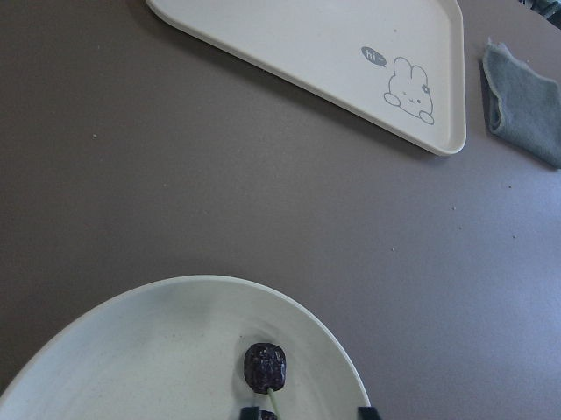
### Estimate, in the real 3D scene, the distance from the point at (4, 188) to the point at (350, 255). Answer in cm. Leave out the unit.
21.9

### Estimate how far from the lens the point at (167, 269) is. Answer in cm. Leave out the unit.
23.8

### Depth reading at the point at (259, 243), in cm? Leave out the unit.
27.0

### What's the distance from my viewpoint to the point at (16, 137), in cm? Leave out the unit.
22.3

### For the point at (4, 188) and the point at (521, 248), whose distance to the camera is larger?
point at (521, 248)

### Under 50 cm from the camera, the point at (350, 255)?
Yes

